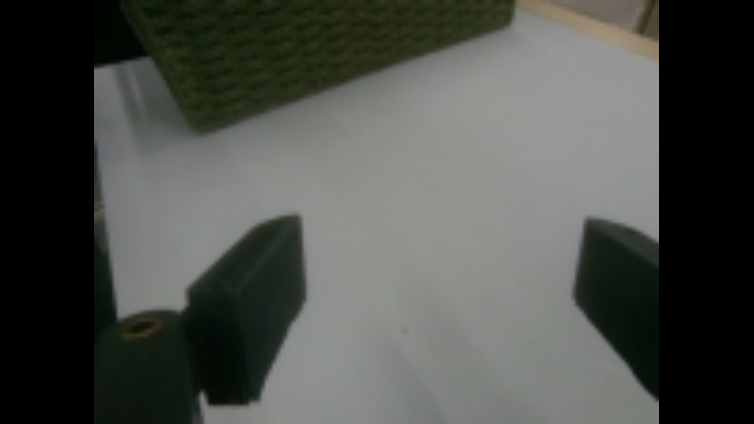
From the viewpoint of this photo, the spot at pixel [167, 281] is 23.5 centimeters away.
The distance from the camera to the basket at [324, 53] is 35.3 centimeters.
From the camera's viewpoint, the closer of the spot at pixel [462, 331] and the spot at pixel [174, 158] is the spot at pixel [462, 331].
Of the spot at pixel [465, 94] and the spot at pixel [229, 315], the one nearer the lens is the spot at pixel [229, 315].
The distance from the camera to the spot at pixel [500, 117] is 32.4 centimeters.
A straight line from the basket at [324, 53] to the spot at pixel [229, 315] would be 32.7 centimeters long.
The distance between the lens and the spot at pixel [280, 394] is 18.4 centimeters.
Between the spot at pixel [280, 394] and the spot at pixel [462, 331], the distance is 9.3 centimeters.
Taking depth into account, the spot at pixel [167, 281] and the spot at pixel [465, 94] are 28.2 centimeters apart.
